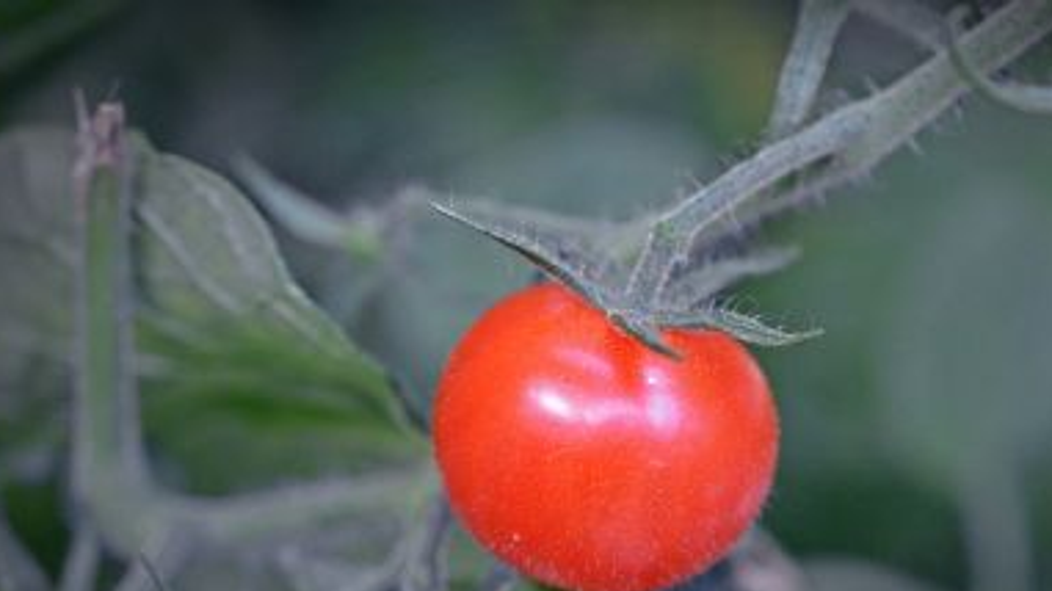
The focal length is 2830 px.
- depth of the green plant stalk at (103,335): 241 mm
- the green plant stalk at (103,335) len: 37 mm
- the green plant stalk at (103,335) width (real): 4 mm
